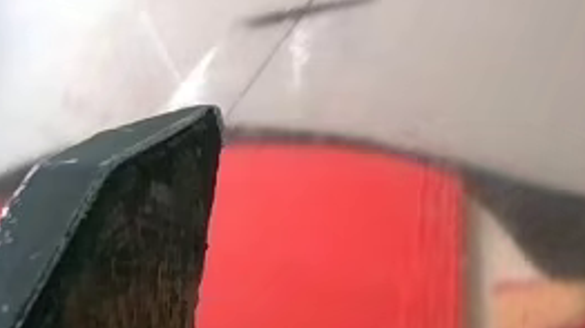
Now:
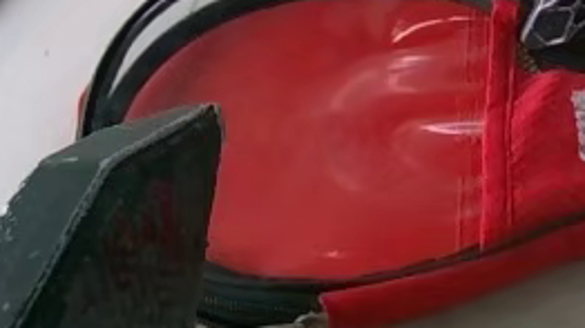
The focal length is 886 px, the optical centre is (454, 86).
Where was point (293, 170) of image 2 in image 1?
out of view
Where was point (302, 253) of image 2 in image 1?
out of view
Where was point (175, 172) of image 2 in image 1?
on the gripper
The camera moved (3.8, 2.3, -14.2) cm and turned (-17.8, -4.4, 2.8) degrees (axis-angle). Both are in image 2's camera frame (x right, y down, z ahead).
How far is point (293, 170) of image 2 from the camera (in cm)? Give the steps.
Match in image 1: out of view, so can't triangulate
Depth by eye ≈ 30.6 cm
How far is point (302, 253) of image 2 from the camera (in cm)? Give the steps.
Match in image 1: out of view, so can't triangulate
Depth by eye ≈ 28.3 cm
